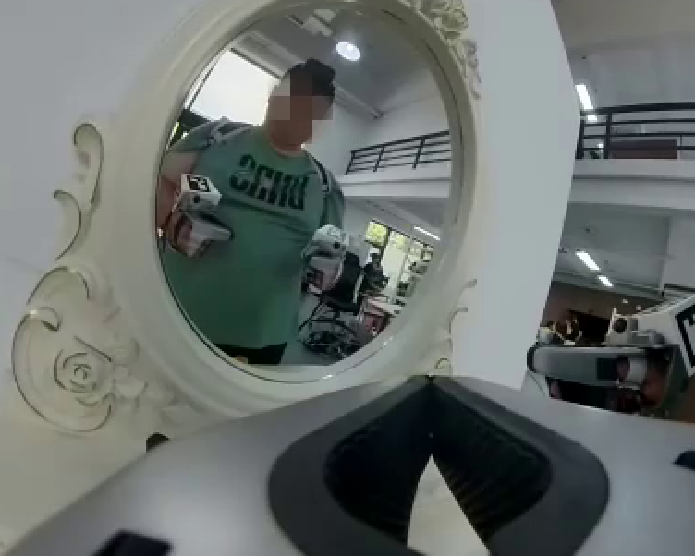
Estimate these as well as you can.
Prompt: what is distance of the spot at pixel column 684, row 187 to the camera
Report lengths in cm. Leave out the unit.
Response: 118.9

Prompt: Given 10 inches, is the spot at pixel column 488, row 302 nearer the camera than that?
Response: no

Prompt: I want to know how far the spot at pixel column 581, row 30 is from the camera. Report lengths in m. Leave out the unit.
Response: 2.084

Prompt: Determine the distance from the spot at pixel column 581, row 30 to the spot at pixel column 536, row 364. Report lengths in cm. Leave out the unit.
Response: 504.9

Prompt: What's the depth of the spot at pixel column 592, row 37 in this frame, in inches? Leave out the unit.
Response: 78.3

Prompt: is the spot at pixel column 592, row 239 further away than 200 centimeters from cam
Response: yes

